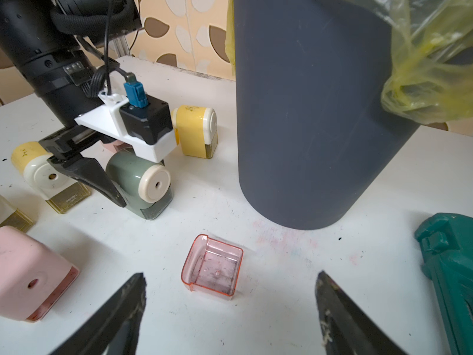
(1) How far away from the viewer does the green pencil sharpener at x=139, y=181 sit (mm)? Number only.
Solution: 240
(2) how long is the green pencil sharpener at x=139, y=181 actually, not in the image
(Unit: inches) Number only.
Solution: 3.9
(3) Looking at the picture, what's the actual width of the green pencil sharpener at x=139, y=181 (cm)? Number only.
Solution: 6.7
